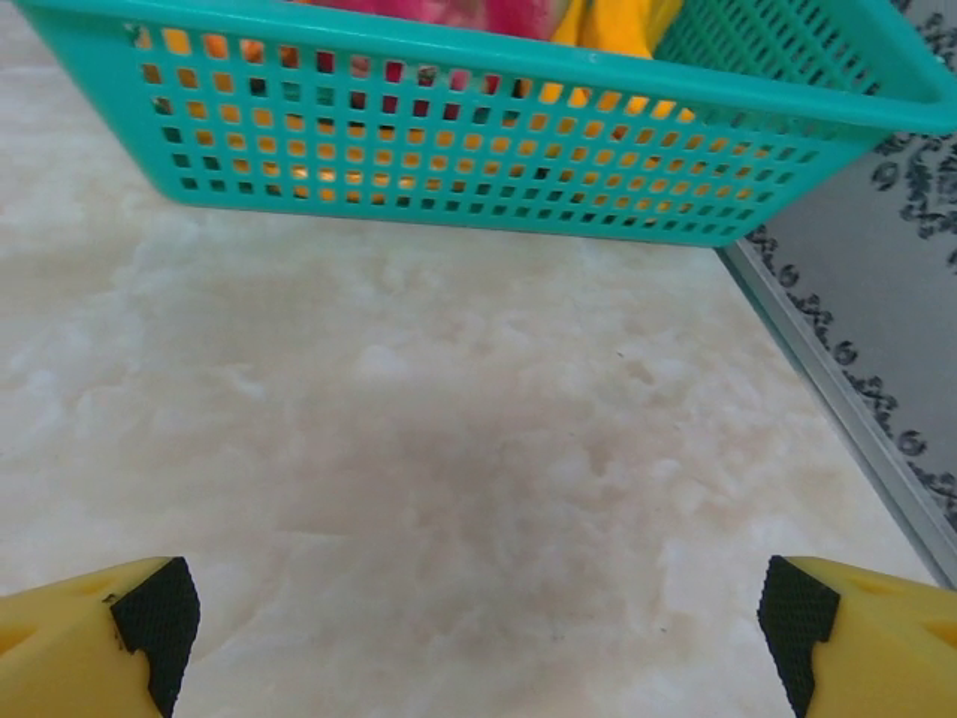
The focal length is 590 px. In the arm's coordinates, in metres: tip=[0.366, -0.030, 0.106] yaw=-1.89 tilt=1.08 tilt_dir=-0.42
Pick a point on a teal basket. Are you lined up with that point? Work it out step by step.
Teal basket: pixel (449, 151)
Going straight down, the gripper lands at: (420, 677)
Offset right in the image: about -0.005 m, ignoring height (the point only appears right of the landing spot because of the viewpoint)
Offset up in the image: about 0.170 m
Image right, in the arm's axes = (cos(yaw), sin(yaw)) = (cos(-1.89), sin(-1.89)) = (-0.314, -0.949)
Image up, in the arm's axes = (-sin(yaw), cos(yaw)) = (0.949, -0.314)
Move = offset right * image right + offset up * image up = -0.005 * (-0.314, -0.949) + 0.170 * (0.949, -0.314) = (0.163, -0.049) m
Goal = tip + move = (0.366, -0.030) + (0.163, -0.049) = (0.529, -0.079) m
Length of the move = sqrt(0.163^2 + (-0.049)^2) = 0.170 m
Lined up (within 0.02 m)? 0.170 >= 0.02, so no
